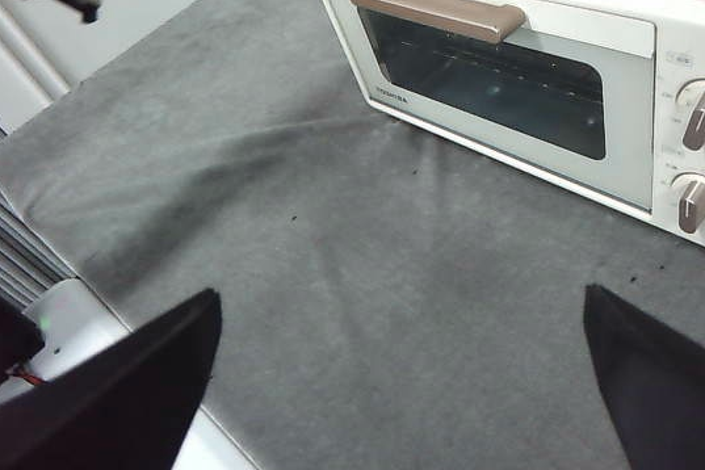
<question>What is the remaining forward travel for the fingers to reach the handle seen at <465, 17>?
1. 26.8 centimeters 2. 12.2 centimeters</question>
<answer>1</answer>
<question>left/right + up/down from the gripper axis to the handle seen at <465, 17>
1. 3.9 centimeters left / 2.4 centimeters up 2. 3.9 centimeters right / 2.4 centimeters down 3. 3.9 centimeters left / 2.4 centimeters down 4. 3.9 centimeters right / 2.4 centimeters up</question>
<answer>4</answer>
